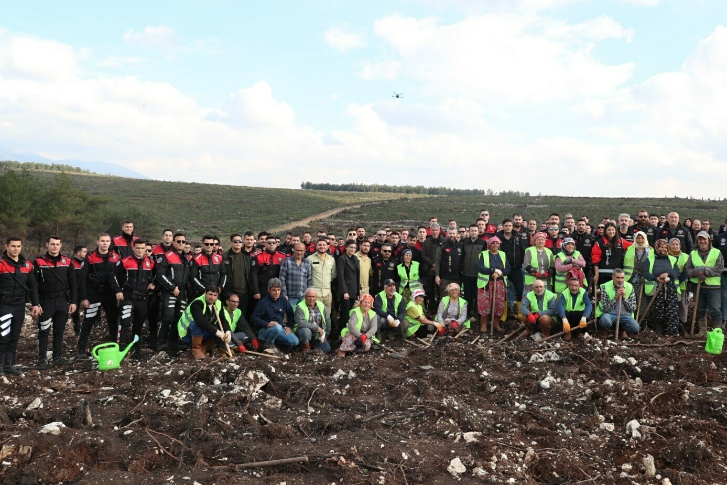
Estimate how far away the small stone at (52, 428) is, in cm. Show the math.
Endpoints: (41, 427), (65, 427)
Actual span ≈ 23.4 cm
Span in the image = 65 − 41 = 24 px
Focal length ≈ 540 px
Depth = focal length × actual span / span in the image = 540 × 23.4 / 24 = 526.5 cm
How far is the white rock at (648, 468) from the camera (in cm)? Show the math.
Endpoints: (647, 454), (651, 479)
Actual span ≈ 23.4 cm
Span in the image = √((651 − 647)² + (479 − 454)²) = 25 px
Depth = focal length × actual span / span in the image = 540 × 23.4 / 25 = 505.4 cm
